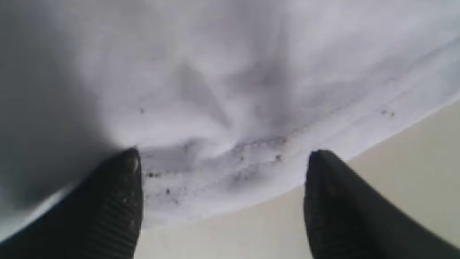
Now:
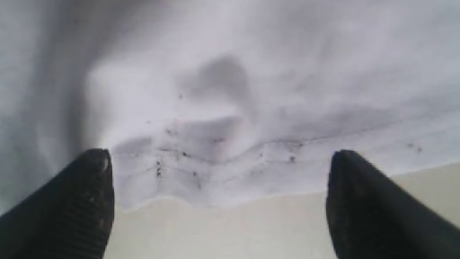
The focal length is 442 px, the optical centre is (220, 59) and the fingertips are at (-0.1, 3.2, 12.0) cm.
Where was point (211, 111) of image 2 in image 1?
[177, 121]
